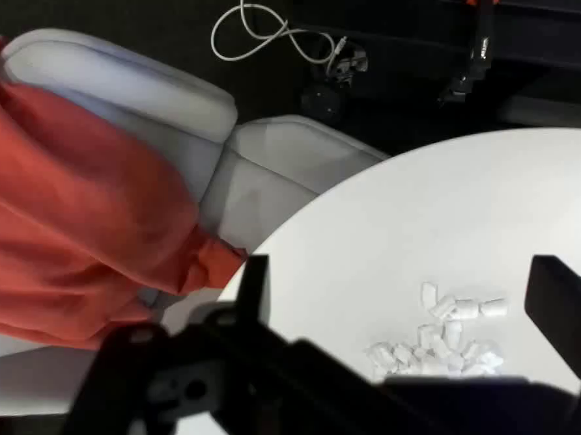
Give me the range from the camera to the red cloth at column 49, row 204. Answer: It's roughly 611mm from the lens.
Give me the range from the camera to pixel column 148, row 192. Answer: It's roughly 698mm from the lens.
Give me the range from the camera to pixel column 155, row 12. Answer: It's roughly 1418mm from the lens.
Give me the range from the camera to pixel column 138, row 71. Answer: It's roughly 643mm from the lens.
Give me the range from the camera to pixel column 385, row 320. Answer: It's roughly 568mm from the lens.
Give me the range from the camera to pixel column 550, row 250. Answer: It's roughly 529mm from the lens.
